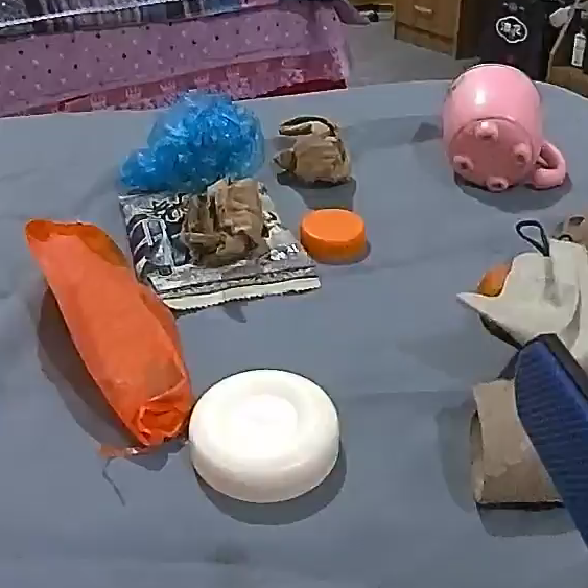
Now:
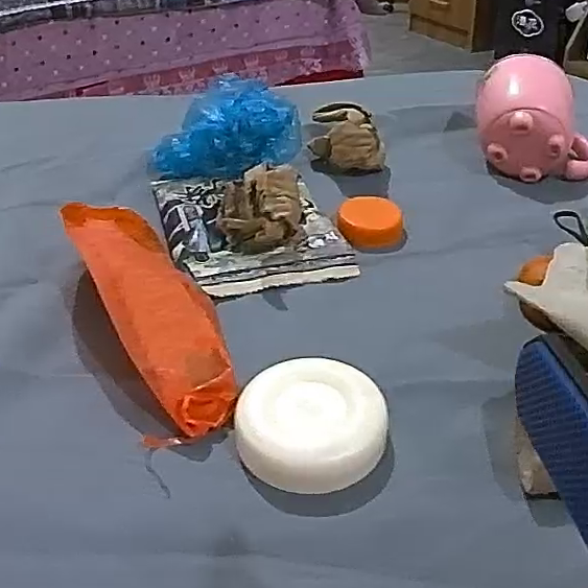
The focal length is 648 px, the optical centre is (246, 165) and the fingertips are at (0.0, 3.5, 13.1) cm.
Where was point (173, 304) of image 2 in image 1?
[132, 317]
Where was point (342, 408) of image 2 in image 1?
[294, 419]
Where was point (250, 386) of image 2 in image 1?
[204, 398]
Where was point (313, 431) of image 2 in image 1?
[266, 441]
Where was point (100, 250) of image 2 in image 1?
[62, 264]
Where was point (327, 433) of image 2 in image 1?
[279, 444]
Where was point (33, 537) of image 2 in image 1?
[2, 541]
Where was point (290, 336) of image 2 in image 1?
[248, 348]
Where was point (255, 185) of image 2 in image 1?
[214, 199]
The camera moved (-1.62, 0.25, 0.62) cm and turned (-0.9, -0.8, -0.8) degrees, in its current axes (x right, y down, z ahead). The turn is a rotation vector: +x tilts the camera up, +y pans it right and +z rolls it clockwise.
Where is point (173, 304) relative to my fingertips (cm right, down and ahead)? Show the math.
In image 1: (132, 317)
Lens distortion: too large to triangulate
Depth by eye ≈ 28.0 cm
Right of the camera = (x − centre x) × depth / focal length = (173 − 246) × 28.0 / 648 = -3.2 cm
Down from the camera = (y − centre y) × depth / focal length = (304 − 165) × 28.0 / 648 = 6.0 cm
Offset = (right, down, depth) − fingertips = (-3.2, 6.0, 28.0) − (0.0, 3.5, 13.1) = (-3.2, 2.5, 14.9) cm
Would the fingertips close on that exact spot? no
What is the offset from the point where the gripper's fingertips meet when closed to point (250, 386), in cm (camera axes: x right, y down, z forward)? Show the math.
In image 1: (204, 398)
Lens distortion: small
Without the rotation = (204, 398) rotated by (0.9, 0.8, 0.8) degrees = (210, 386)
Disparity in x = 210 − 250 = -40 px
Pixels from centre = 210 − 246 = -36 px
Depth = (focal length × move right − pixels from centre × move ahead) / disparity = (648 × (-1.62) − (-36) × 0.62) / (-40) = (-1049.76 − (-22.32)) / (-40) = -1027.44 / (-40) = 25.7 cm
Right of the camera ≈ 0.1 cm
Down from the camera ≈ 9.2 cm
Offset = (right, down, depth) − fingertips = (0.1, 9.2, 25.7) − (0.0, 3.5, 13.1) = (0.1, 5.7, 12.6) cm
Would the fingertips close on that exact spot? no
